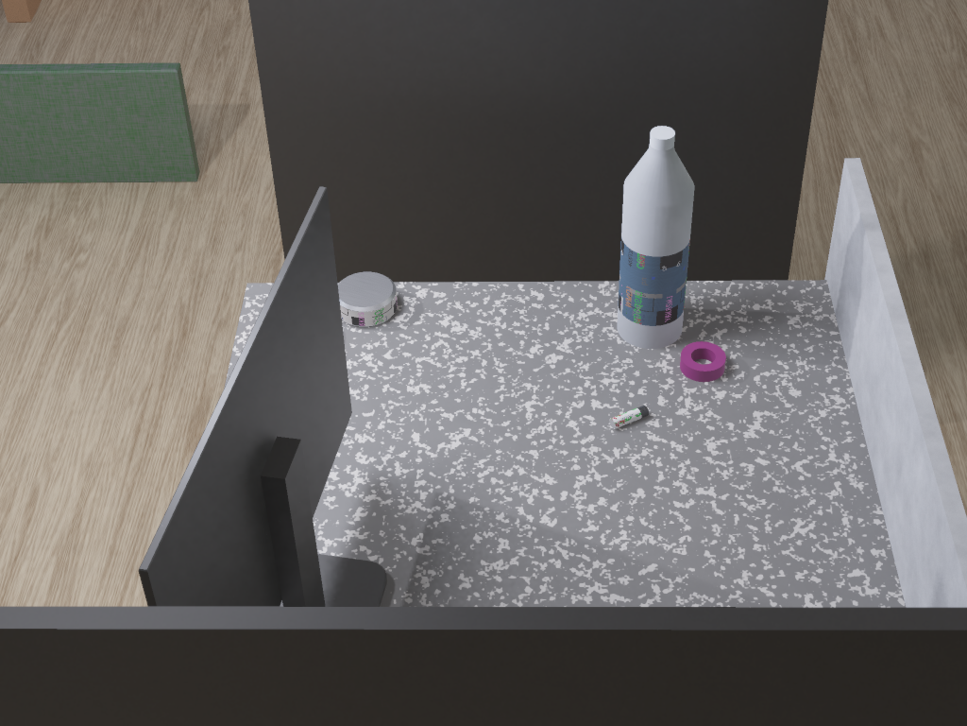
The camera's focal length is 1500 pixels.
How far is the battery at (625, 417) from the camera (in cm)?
196.2
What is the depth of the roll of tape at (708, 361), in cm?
194.3
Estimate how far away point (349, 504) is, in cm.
179.7
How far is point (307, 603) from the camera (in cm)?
157.7
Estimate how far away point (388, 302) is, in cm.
203.0
